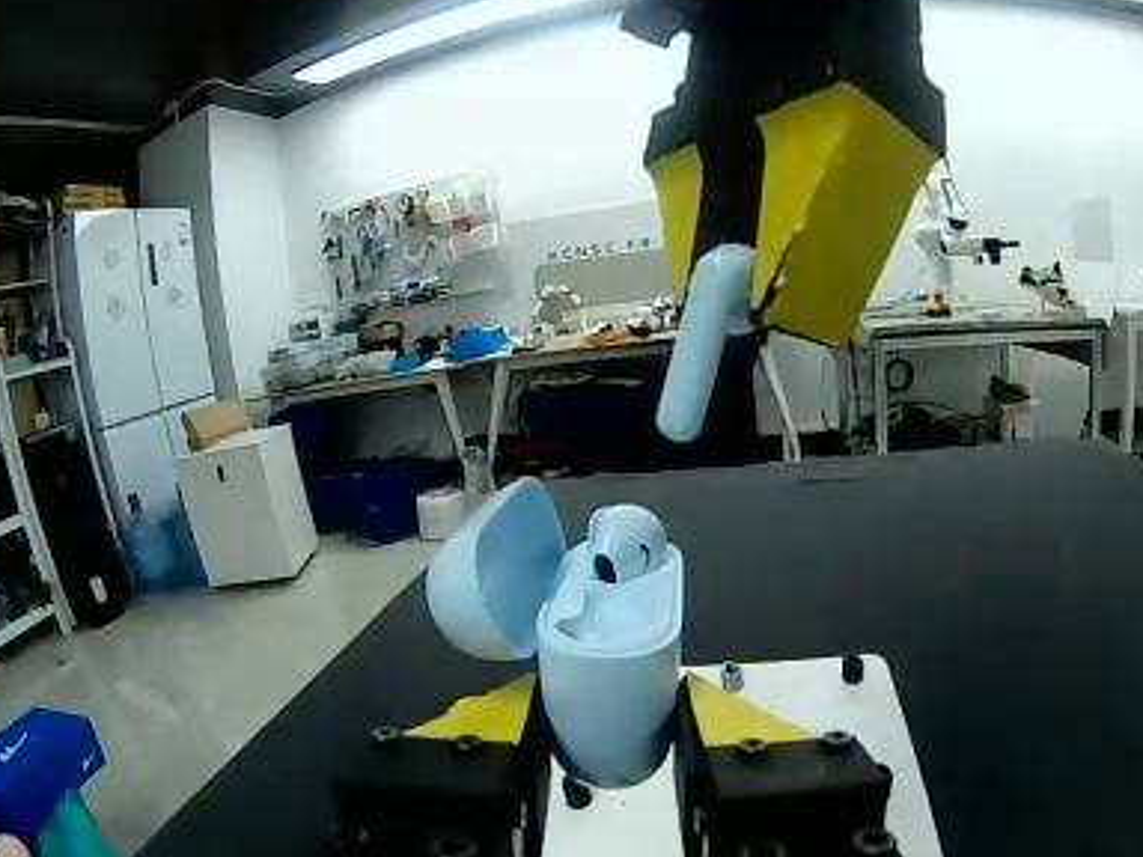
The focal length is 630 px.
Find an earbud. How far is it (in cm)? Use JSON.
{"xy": [626, 534], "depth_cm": 11.2}
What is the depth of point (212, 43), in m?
2.527
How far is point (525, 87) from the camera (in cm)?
295.1
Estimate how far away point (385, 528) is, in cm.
268.3
